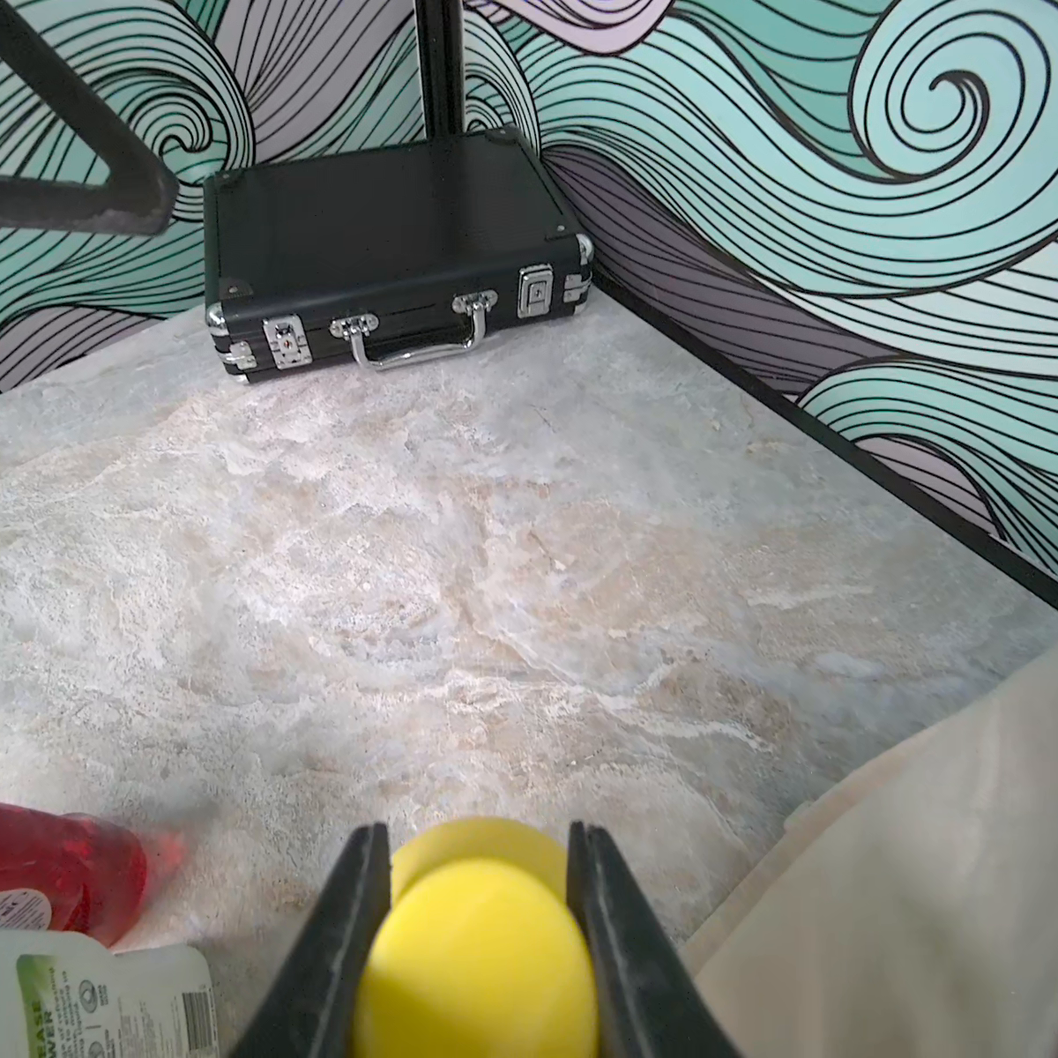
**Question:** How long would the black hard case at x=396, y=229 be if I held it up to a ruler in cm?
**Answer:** 29.3 centimeters.

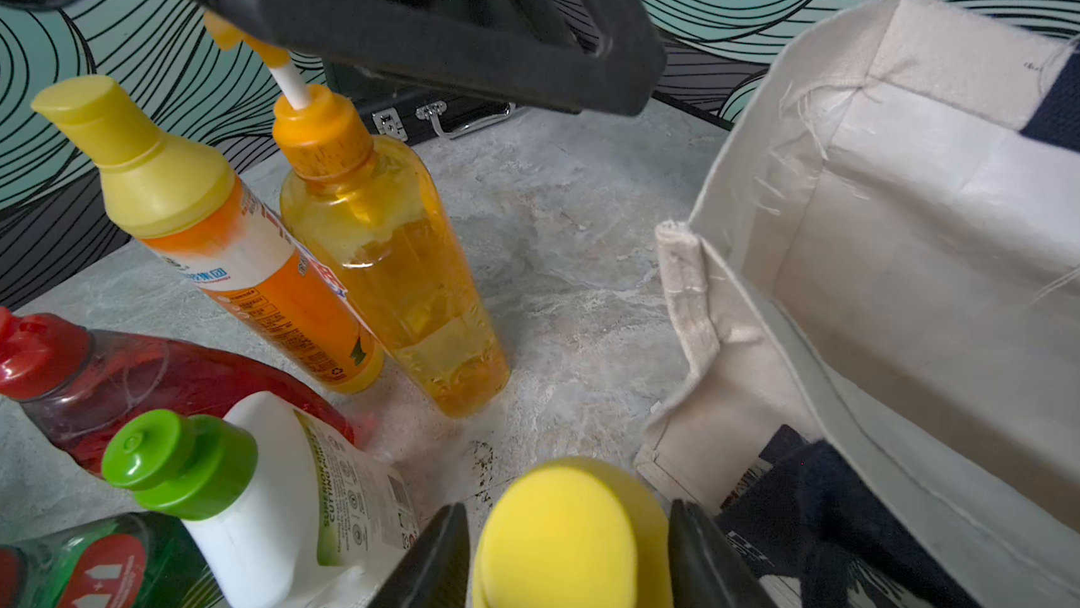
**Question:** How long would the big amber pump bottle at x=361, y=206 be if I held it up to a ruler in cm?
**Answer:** 22.7 centimeters.

